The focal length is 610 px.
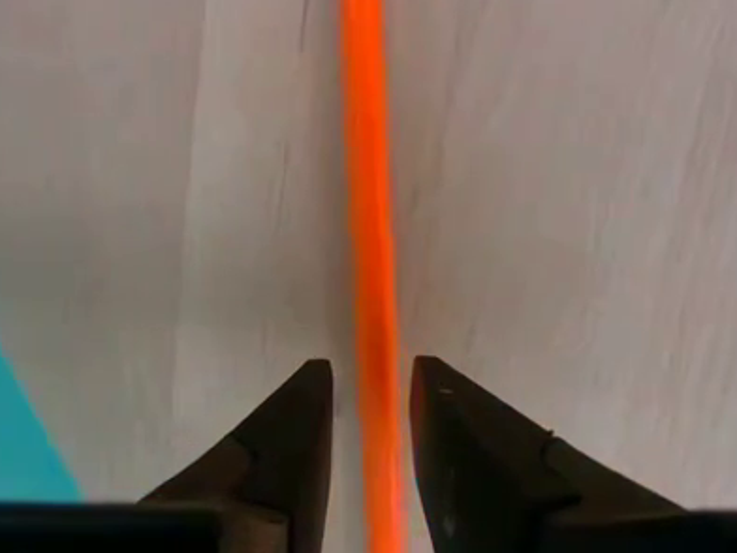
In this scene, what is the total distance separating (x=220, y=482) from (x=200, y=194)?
0.072 meters

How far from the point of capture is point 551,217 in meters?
0.125

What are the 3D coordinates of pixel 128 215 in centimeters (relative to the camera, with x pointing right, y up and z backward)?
(-4.9, 1.2, -12.0)

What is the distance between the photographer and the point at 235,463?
66 millimetres

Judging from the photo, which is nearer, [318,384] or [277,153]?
[318,384]

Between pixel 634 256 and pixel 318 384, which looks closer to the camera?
pixel 318 384

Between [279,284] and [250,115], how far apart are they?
0.034m

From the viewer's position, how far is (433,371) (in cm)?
10.0

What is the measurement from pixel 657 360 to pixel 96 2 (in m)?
0.133

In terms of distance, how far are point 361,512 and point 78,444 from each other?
0.064 m

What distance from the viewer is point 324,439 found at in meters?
0.073

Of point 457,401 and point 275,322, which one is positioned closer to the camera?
point 457,401

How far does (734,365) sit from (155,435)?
123 mm

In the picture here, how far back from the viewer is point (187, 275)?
123mm

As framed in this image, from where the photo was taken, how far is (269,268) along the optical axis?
12.3cm

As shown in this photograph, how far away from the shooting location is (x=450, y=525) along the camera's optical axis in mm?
83

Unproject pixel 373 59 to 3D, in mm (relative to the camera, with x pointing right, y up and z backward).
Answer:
(1, 40, -113)

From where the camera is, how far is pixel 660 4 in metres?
0.119

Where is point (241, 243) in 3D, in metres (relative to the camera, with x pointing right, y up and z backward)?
(-0.026, 0.007, -0.122)

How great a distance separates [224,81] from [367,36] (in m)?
0.029

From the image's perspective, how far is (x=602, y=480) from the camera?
6.5cm
